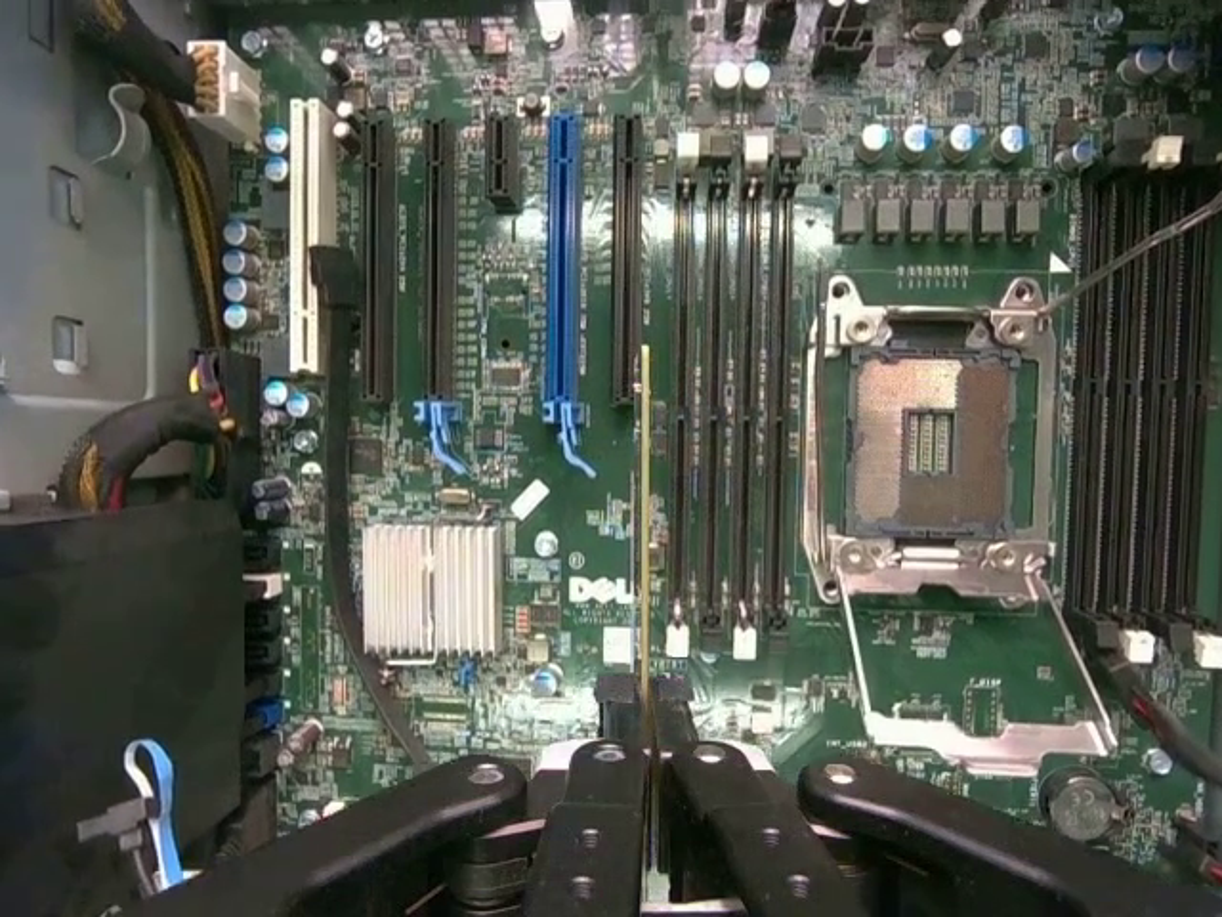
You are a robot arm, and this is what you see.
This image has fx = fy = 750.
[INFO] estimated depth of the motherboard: 238 mm
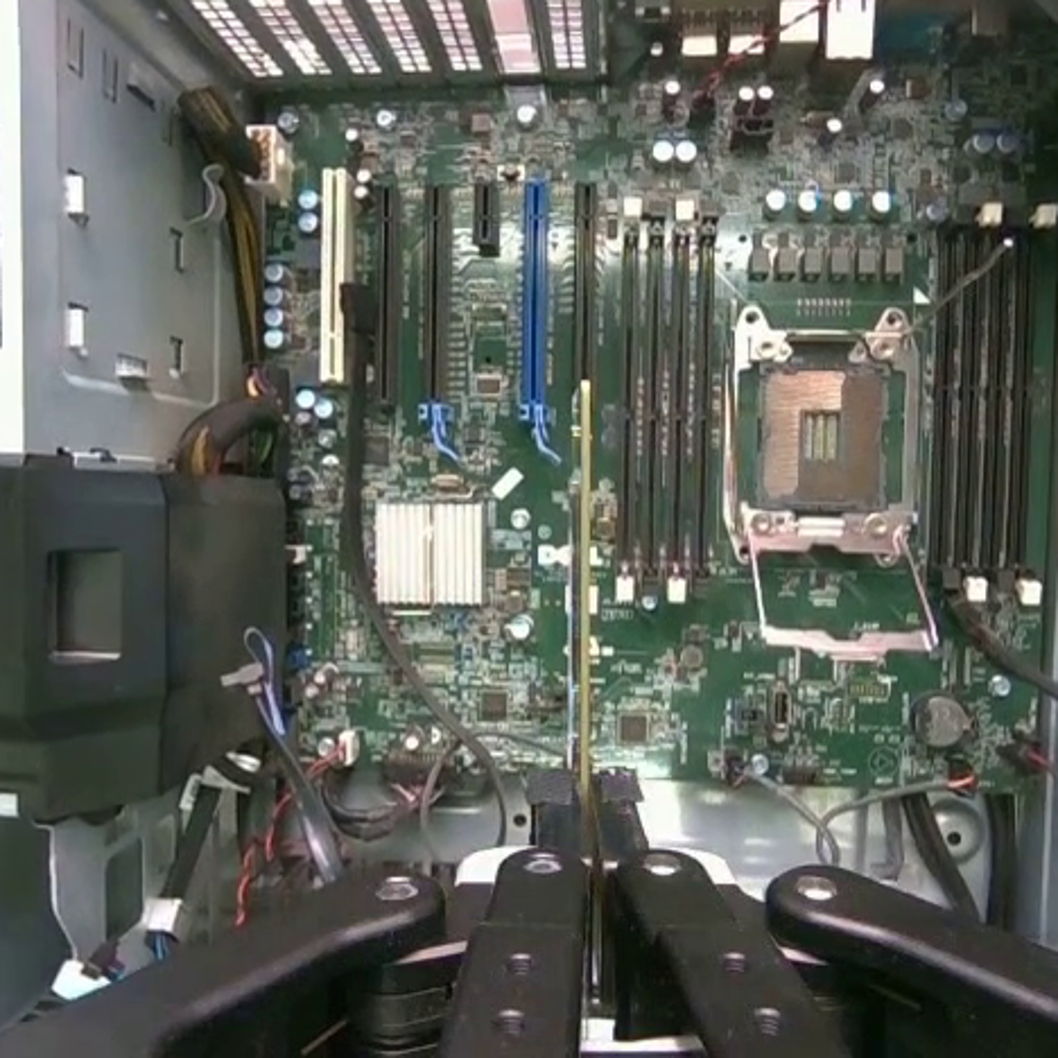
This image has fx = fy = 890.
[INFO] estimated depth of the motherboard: 360 mm
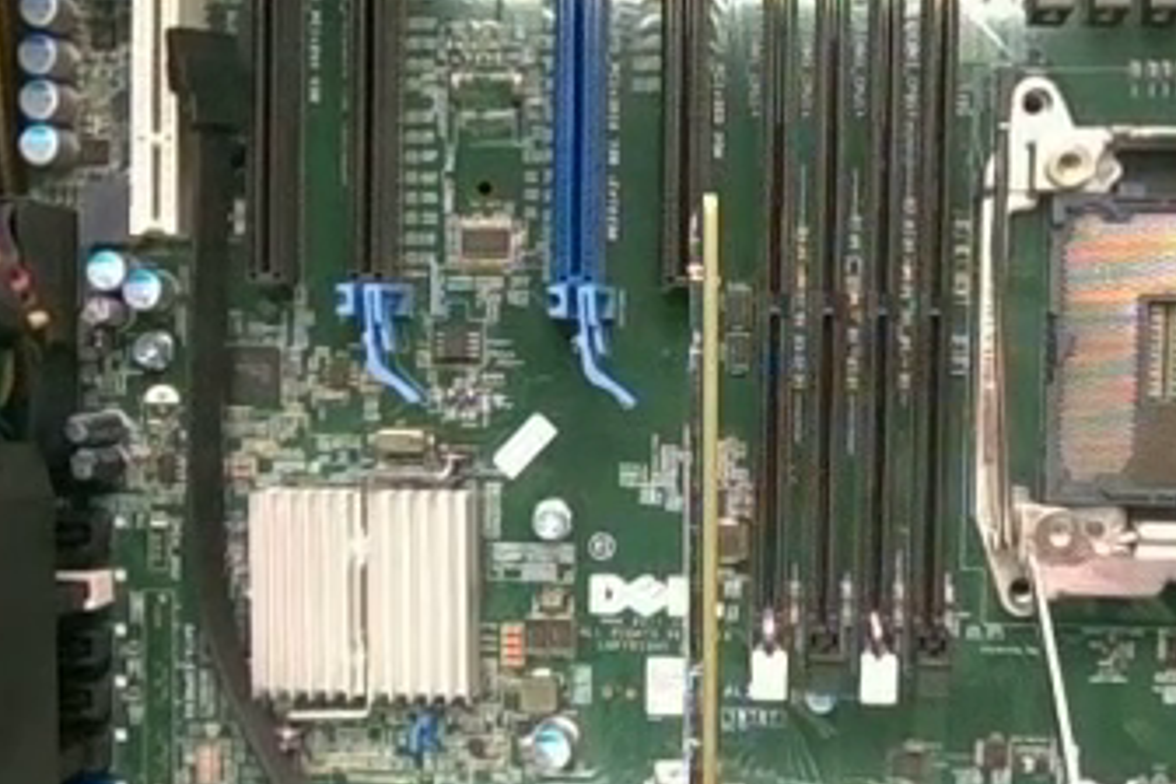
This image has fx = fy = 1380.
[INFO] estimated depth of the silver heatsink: 273 mm
